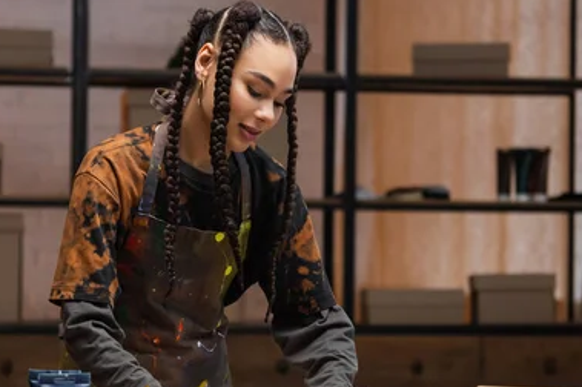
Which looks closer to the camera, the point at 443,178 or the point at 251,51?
the point at 251,51

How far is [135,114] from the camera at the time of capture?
429 cm

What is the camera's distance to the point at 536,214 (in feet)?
16.4

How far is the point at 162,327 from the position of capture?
237 centimetres

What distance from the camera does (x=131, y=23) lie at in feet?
17.2

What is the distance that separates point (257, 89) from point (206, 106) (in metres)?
0.11

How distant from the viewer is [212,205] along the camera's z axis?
2.36 meters

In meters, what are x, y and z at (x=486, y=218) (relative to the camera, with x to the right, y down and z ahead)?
(0.71, 0.09, 5.20)

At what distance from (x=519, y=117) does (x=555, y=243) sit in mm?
475

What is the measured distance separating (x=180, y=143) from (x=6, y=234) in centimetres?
205

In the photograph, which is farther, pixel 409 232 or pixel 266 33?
pixel 409 232

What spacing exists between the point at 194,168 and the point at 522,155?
232cm

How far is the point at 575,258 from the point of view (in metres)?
4.83

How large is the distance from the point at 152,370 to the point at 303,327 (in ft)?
0.88

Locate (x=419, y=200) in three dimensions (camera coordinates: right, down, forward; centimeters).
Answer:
(40, 2, 446)

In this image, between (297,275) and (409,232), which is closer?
(297,275)

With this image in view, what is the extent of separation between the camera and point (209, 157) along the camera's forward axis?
235 centimetres

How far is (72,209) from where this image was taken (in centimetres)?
219

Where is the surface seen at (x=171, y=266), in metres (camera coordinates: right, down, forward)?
(-0.20, 0.12, 2.32)

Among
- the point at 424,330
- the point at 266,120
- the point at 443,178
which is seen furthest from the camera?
the point at 443,178

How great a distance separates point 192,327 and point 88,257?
1.03 feet

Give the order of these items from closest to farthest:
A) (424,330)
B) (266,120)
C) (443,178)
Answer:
(266,120), (424,330), (443,178)

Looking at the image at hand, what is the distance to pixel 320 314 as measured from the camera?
2425 mm
